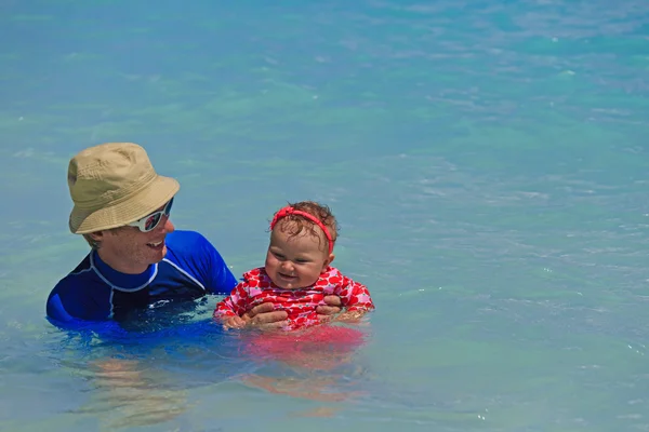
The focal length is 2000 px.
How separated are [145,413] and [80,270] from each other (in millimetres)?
1498

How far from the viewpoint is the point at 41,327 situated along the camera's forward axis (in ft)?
37.1

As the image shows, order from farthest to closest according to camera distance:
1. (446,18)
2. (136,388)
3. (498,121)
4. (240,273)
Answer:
(446,18)
(498,121)
(240,273)
(136,388)

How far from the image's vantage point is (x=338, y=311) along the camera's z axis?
1056cm

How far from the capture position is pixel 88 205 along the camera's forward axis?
9555mm

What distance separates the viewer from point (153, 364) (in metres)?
9.91

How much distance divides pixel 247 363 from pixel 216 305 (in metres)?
0.83

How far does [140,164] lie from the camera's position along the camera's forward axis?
9.57m

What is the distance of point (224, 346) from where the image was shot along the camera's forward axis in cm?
1025

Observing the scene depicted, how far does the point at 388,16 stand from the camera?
27.8 m

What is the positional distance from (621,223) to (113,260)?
5.38 meters

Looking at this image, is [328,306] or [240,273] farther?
[240,273]

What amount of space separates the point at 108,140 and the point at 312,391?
1022 centimetres

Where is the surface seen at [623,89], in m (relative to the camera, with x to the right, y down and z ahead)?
(3.21, -1.36, 21.45)

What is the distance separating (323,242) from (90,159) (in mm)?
1364

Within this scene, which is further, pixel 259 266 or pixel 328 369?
pixel 259 266

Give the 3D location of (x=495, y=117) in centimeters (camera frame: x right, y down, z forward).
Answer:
(170, -98, 1975)

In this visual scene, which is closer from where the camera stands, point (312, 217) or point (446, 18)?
point (312, 217)

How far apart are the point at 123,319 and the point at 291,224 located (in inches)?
41.4

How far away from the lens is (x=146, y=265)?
10031 mm

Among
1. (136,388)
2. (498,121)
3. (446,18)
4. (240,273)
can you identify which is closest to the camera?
(136,388)

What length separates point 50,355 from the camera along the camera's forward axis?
33.9 ft

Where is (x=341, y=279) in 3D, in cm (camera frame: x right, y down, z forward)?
(9, 34, 1061)
